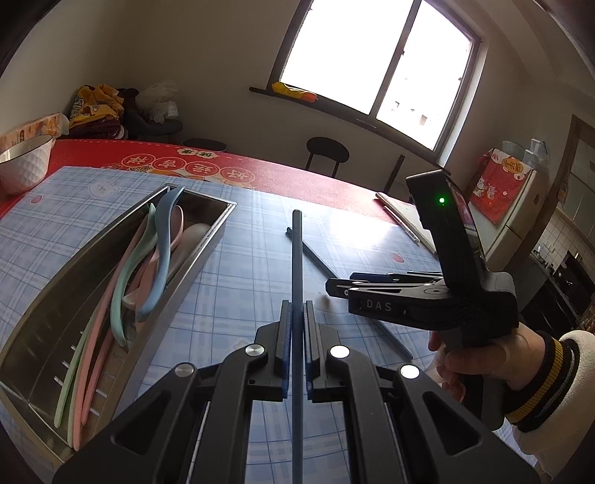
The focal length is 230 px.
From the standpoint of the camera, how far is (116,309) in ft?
0.392

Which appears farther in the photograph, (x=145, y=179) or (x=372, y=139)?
(x=372, y=139)

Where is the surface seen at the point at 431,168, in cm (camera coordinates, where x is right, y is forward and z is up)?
(101.9, 142.7, 59.6)

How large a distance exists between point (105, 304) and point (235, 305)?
0.369 feet

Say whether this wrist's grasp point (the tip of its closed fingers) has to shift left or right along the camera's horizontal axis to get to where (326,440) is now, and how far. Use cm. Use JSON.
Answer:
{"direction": "right", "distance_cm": 2.1}

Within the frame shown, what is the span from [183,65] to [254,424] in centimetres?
137.3

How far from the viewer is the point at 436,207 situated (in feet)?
0.404

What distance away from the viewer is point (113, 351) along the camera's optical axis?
0.111 metres

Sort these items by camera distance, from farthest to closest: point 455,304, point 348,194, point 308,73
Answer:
1. point 308,73
2. point 348,194
3. point 455,304

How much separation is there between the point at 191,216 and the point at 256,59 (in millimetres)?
1128

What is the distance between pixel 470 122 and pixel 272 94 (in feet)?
5.007

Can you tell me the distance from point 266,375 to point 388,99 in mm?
1695

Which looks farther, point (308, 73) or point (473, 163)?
point (473, 163)

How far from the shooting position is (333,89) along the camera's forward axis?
115.9cm

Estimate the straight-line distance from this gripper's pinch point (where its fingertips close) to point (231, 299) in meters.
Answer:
0.086

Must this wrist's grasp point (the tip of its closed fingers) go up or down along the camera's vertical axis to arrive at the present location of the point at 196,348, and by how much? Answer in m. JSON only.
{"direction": "down", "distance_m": 0.039}

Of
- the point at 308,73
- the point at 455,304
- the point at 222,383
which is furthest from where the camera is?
the point at 308,73

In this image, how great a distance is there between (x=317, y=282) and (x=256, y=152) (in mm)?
1124

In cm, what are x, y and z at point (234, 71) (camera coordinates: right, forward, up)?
(-31.8, 89.2, 90.8)

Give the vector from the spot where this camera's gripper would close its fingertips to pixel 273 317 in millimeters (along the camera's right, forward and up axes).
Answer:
(-19, 62, -26)

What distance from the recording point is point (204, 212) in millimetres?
250

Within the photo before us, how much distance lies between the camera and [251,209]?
0.335 meters

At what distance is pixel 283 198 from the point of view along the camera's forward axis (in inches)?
15.62

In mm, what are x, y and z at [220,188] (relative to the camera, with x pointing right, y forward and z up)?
(-124, 355, 96)

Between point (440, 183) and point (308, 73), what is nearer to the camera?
point (440, 183)

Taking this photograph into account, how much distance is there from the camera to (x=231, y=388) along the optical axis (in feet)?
0.193

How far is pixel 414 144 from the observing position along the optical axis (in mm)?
1420
